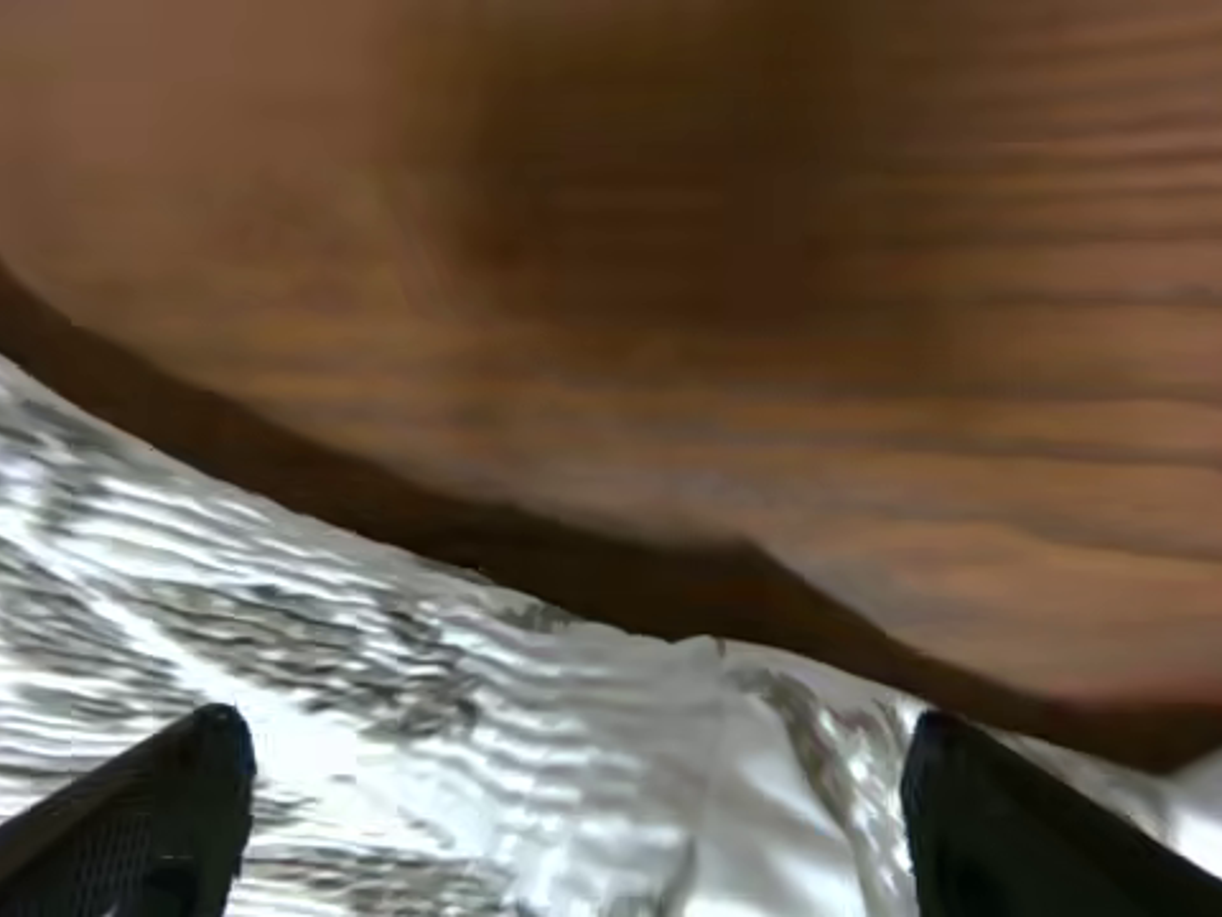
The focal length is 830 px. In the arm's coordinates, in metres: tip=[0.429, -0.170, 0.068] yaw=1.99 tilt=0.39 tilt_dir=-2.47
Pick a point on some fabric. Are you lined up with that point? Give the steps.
Fabric: at (535, 714)
Where the gripper would land: (599, 591)
Error right in the image ≈ -0.009 m
Error up in the image ≈ -0.016 m
Image right, in the arm's axes = (cos(yaw), sin(yaw)) = (cos(1.99), sin(1.99)) = (-0.407, 0.913)
Image up, in the arm's axes = (-sin(yaw), cos(yaw)) = (-0.913, -0.407)
Move = error right × image right + error up × image up = -0.009 × (-0.407, 0.913) + (-0.016) × (-0.913, -0.407) = (0.018, -0.002) m
New position = tip + move = (0.429, -0.170) + (0.018, -0.002) = (0.447, -0.172) m
Distance to move = √(0.018² + (-0.002)²) = 0.018 m
Lined up (within 0.02 m)? 0.018 < 0.02, so yes
